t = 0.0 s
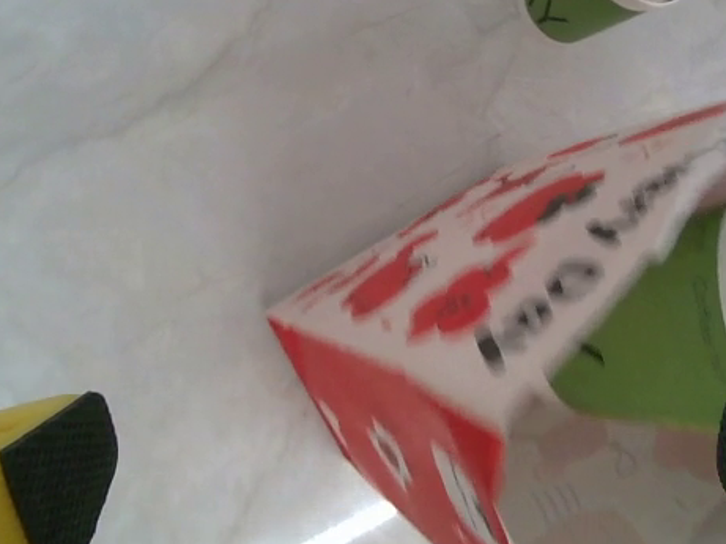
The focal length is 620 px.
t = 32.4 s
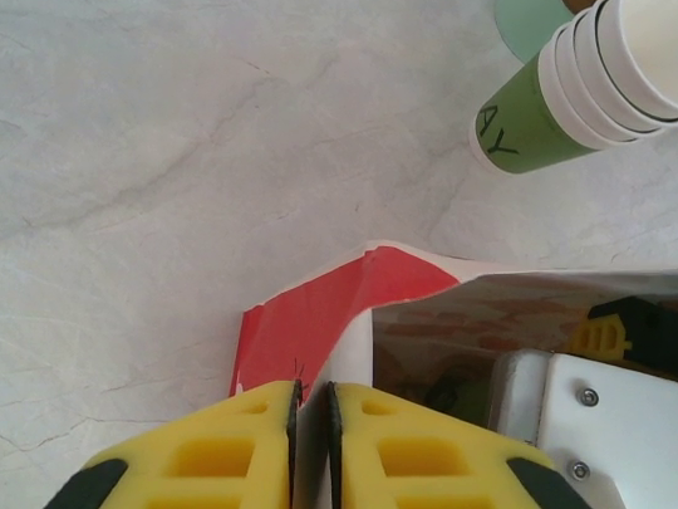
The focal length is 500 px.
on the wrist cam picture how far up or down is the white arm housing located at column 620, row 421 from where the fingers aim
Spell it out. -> four centimetres down
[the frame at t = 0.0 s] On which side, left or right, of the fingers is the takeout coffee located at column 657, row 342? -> right
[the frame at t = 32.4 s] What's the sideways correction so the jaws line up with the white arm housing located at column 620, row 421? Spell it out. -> nine centimetres right
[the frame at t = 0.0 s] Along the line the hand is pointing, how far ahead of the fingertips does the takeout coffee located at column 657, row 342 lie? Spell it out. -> eight centimetres
